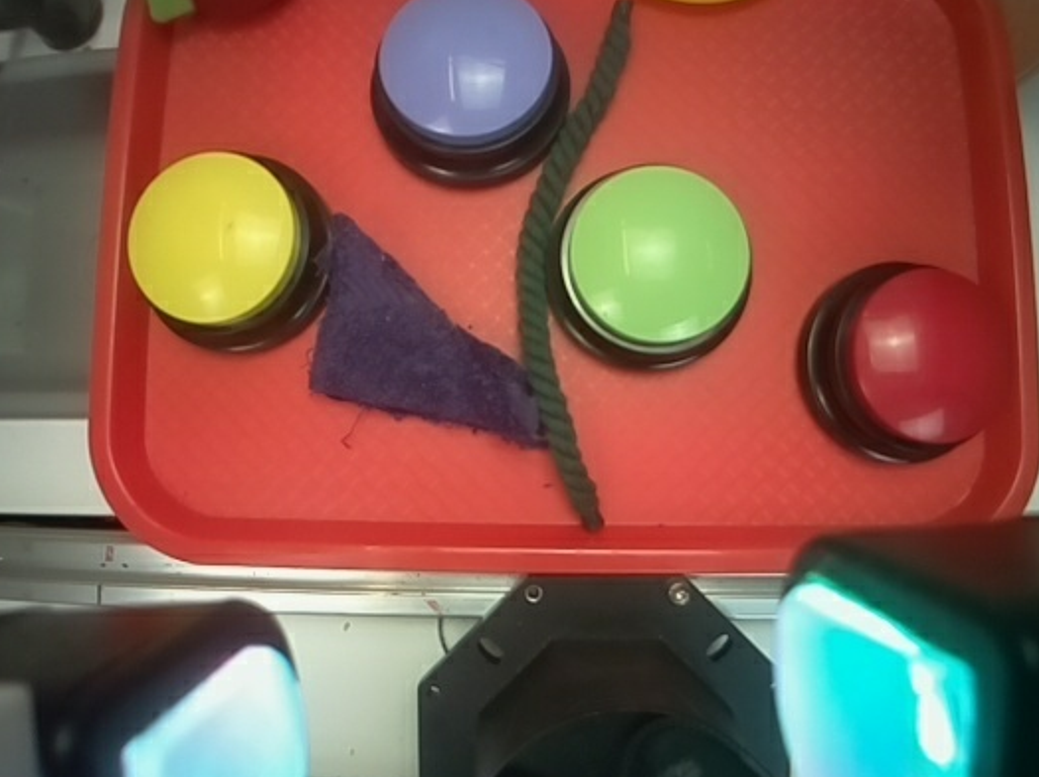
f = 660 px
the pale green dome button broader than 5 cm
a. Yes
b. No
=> a
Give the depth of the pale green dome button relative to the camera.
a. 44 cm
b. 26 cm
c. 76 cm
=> b
